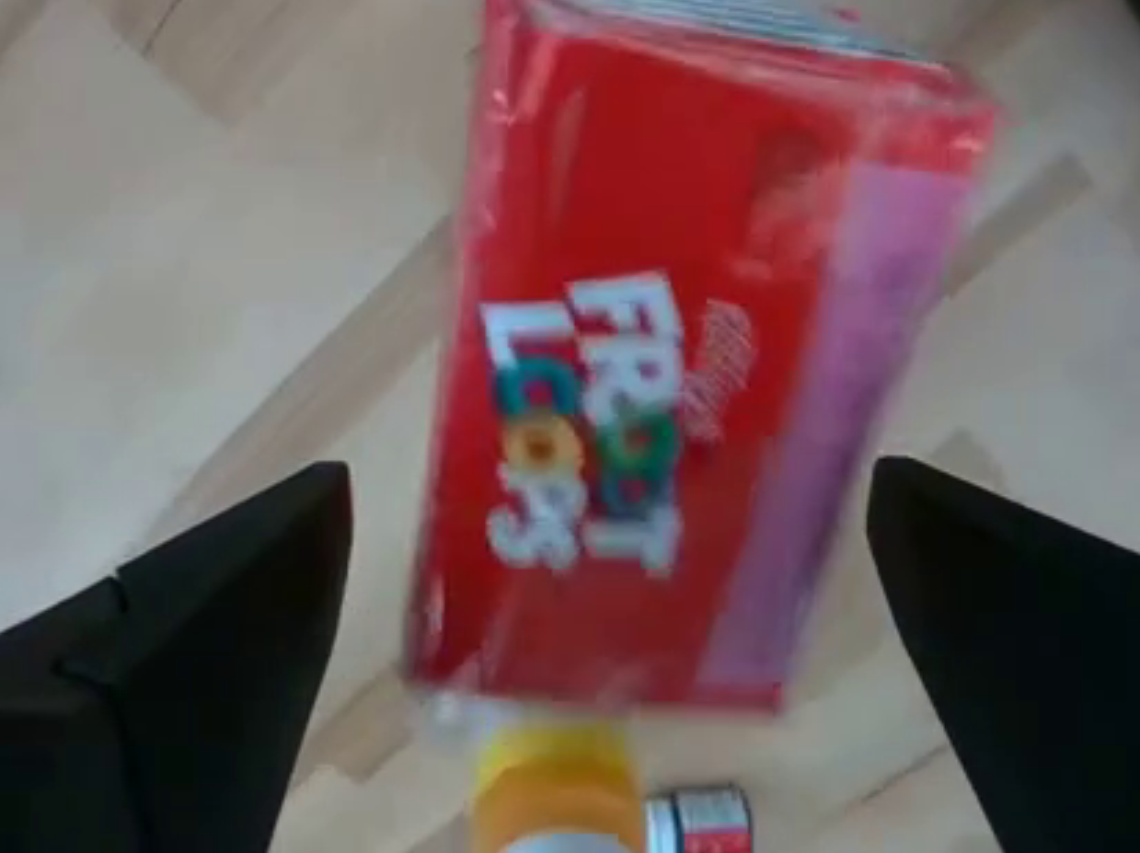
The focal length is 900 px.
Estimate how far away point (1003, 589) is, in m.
0.081
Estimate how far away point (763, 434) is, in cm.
8.1
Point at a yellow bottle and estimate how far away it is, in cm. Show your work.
Location: (556, 799)
Edge pixels: (476, 789), (636, 789)
Size in pixels = 636 - 476 = 160 px
True size ≈ 3.2 cm
Distance from the camera = focal length × true size / size in pixels = 900 × 3.2 / 160 = 18.0 cm
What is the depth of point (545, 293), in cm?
7.5
